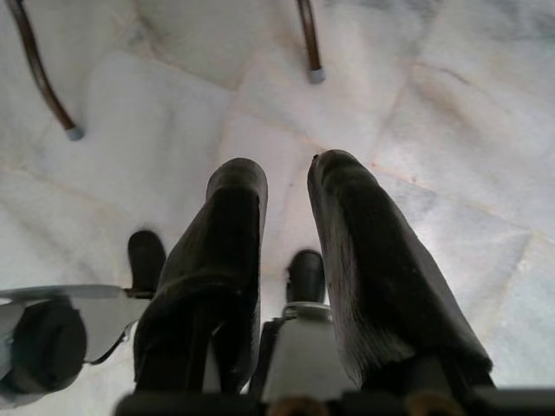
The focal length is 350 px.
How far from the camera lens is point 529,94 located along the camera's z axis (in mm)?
615

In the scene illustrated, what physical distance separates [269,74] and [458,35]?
1.127 ft

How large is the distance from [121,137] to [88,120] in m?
0.074

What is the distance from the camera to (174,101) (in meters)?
0.654

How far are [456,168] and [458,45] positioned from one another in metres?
0.219

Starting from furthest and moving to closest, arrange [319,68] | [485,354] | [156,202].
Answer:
[156,202], [319,68], [485,354]

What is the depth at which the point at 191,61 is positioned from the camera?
649 mm

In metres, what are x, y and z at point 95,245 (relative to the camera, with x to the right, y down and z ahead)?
(-0.351, 0.079, 0.677)

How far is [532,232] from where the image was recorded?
625 mm

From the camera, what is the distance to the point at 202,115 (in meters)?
0.651

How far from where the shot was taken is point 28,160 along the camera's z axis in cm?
68.0

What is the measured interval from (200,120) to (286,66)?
187 mm

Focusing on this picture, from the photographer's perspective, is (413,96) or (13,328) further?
(413,96)

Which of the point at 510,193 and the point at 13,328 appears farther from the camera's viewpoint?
the point at 510,193

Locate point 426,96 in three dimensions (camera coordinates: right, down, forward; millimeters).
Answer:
(268, -194, 625)

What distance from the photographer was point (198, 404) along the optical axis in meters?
0.061

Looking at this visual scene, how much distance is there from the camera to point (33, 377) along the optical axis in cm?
31.3

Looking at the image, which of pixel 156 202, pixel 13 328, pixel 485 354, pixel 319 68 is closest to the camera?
pixel 485 354

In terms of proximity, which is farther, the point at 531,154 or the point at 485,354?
the point at 531,154

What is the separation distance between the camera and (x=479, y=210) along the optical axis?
62.9 centimetres

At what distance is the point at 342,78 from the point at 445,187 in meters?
0.271

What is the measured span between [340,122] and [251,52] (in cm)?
20.7

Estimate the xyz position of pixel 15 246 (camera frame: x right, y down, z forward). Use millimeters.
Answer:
(-518, 83, 690)
